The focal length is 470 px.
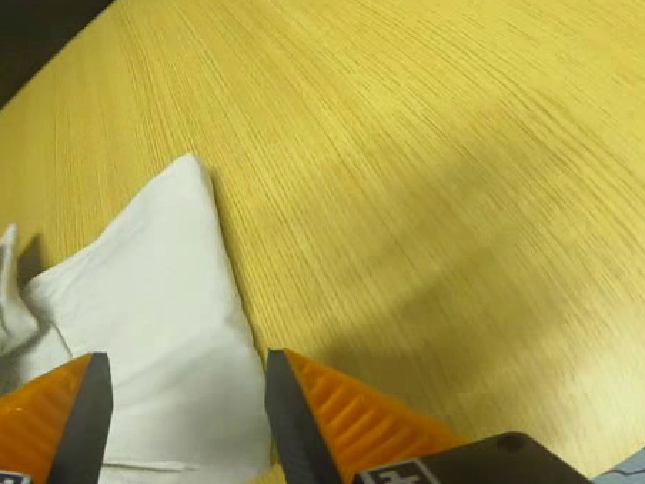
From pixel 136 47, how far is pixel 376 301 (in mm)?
410

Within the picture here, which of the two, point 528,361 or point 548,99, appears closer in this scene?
point 528,361

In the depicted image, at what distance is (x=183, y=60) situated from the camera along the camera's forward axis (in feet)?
1.252

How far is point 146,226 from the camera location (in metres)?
0.291

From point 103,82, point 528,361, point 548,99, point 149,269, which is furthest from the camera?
point 103,82

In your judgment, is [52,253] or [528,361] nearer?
[528,361]

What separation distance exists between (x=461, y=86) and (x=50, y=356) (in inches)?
13.65

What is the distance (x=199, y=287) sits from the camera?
0.844 ft

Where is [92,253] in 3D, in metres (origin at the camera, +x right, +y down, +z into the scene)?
(-0.169, 0.014, 0.310)

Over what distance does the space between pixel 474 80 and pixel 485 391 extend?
0.191m

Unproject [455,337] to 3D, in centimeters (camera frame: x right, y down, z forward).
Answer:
(6.6, 5.3, 21.2)

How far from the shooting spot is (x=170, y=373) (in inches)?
9.54

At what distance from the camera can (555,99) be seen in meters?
0.224

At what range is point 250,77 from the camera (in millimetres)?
333

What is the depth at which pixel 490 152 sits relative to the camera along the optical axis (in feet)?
0.768

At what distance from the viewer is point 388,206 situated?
0.820 feet

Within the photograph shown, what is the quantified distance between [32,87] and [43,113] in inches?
4.51

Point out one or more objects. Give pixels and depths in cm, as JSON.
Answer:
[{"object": "flat cloth", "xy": [163, 337], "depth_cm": 25.3}, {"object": "table", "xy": [475, 110], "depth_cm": 24.5}]
